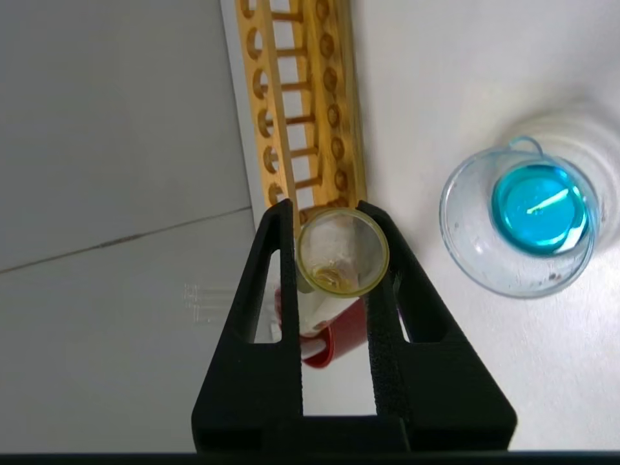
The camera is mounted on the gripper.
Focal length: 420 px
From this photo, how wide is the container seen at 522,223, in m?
That'd be about 0.090 m.
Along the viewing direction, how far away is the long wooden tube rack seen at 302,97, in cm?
Around 39.4 cm.
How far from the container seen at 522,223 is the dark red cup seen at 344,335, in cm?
Best guess: 15.4 cm.
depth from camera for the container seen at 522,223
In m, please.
Approximately 0.267 m.
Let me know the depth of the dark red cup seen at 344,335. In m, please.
I'd estimate 0.334 m.
